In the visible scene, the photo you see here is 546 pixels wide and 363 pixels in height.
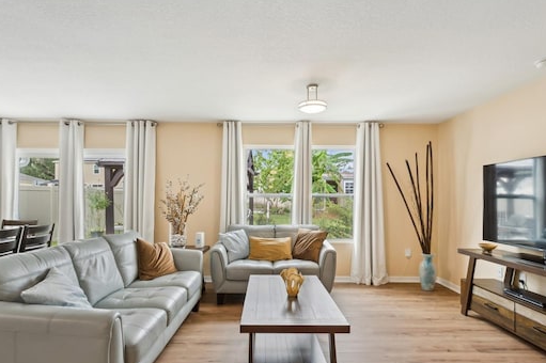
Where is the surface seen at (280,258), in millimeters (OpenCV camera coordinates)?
(97, 1034, 4223)

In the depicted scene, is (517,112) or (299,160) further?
(299,160)

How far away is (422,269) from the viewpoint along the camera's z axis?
456 cm

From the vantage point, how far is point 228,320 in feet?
10.8

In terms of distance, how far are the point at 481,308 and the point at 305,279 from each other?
75.2 inches

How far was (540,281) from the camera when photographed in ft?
10.1

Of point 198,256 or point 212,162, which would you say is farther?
point 212,162

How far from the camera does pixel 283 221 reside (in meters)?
5.13

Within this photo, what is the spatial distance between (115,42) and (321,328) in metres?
2.55

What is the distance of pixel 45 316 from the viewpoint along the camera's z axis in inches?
64.9

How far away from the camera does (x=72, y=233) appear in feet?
15.8

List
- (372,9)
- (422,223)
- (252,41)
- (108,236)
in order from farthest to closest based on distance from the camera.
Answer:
1. (422,223)
2. (108,236)
3. (252,41)
4. (372,9)

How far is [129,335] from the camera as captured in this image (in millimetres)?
1861

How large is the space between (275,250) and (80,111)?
10.9ft

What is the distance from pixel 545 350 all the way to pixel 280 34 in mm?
3300

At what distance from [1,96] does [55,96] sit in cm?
63

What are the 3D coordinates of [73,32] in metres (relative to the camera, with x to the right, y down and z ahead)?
(-1.45, -1.08, 2.36)

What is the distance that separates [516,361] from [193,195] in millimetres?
4228

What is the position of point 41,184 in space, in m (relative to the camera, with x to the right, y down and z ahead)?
(-3.69, 0.05, 5.06)

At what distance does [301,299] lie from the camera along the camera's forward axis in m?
2.48

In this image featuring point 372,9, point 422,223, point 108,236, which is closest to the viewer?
point 372,9

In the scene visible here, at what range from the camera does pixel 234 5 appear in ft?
6.72
